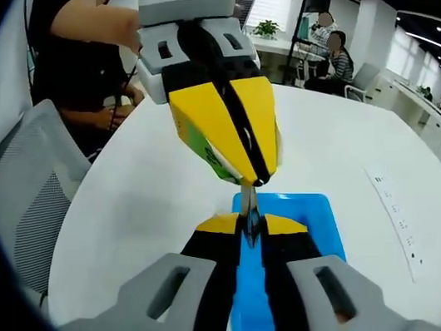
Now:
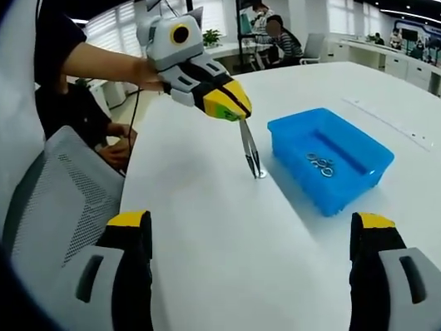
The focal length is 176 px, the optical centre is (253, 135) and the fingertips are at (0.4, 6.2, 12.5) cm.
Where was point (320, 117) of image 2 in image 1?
[314, 209]
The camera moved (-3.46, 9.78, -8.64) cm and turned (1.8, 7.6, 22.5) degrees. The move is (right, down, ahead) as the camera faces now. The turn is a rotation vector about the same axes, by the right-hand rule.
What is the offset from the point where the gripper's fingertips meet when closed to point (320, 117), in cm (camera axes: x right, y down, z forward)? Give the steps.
Match in image 1: (314, 209)
Lens distortion: large, but it has little effect on this depth
With the camera's turn undone = (314, 209) rotated by (-1.8, -7.6, -22.5) degrees = (313, 188)
Disparity in y = 188 - 117 = 71 px
Pixels from centre = 188 - 135 = 53 px
Depth = (focal length * move down - pixels from centre * move ahead) / disparity = (176 * 9.78 - 53 * (-8.64)) / 71 = (1721.28 - (-457.92)) / 71 = 2179.2 / 71 = 30.7 cm
Right of the camera ~ 12.4 cm
Down from the camera ~ -3.2 cm
Offset = (right, down, depth) - fingertips = (12.4, -3.2, 30.7) - (0.4, 6.2, 12.5) = (12.0, -9.4, 18.2) cm
Is that point where the fingertips would close? no
